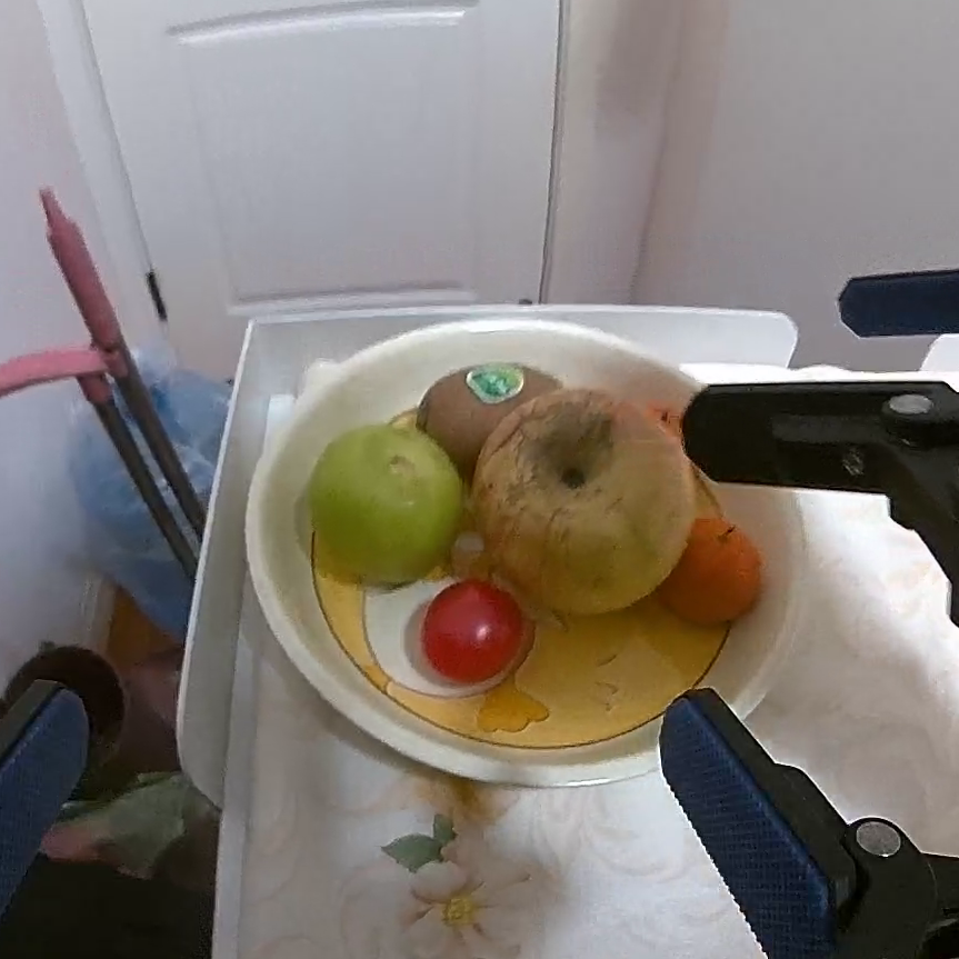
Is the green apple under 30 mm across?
no
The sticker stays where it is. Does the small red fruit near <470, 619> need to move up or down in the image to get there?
up
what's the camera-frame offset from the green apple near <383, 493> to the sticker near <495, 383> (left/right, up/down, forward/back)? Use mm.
41 mm right; 41 mm up; 39 mm forward
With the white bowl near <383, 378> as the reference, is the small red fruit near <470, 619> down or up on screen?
down
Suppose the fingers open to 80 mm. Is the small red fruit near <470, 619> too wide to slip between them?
no
